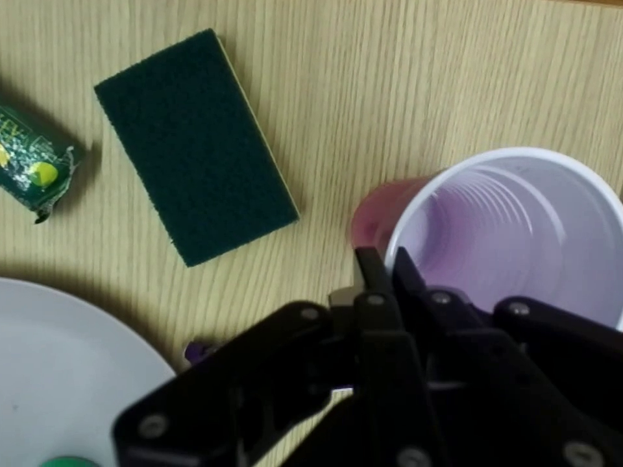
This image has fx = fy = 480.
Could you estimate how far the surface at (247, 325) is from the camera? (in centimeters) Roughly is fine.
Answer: Around 29 centimeters
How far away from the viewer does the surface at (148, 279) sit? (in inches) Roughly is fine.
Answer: Around 11 inches
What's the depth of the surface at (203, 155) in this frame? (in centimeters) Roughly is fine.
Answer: Around 25 centimeters
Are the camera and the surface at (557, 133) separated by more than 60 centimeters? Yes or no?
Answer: No
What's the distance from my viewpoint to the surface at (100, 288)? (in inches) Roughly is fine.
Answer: Around 11 inches
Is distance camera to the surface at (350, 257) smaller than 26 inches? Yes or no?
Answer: Yes
